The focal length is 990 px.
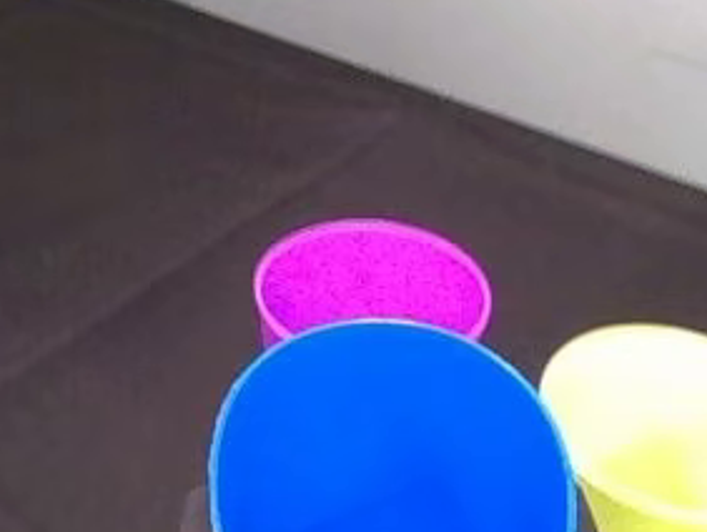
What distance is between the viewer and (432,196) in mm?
464

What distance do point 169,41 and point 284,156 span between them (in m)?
0.154

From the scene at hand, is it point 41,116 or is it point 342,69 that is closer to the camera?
point 41,116

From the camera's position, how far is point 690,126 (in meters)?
0.748

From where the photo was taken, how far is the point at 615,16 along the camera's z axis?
2.443ft

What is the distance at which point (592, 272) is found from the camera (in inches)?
16.60

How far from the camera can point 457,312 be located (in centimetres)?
28.4

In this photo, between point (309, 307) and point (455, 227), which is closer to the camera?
point (309, 307)

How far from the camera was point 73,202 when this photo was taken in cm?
44.2

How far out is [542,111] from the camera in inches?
32.38

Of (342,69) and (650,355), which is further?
(342,69)

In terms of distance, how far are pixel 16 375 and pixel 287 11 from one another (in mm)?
666

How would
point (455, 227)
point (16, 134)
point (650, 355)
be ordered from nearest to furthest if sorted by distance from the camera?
point (650, 355), point (455, 227), point (16, 134)

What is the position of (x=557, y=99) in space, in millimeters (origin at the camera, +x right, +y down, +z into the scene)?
(166, -137, 806)

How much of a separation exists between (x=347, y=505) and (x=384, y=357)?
3.3 cm

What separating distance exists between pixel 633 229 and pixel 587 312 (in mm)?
69

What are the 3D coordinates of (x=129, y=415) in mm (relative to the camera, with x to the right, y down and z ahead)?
(-76, 50, 336)

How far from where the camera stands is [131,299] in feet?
1.272

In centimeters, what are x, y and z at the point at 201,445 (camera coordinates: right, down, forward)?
(-5.0, 5.9, 32.8)

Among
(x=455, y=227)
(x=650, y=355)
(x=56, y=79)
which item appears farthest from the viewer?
(x=56, y=79)

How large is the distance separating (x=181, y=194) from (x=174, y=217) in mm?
20

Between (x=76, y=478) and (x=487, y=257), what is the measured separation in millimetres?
198

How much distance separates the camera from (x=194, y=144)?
1.613 feet
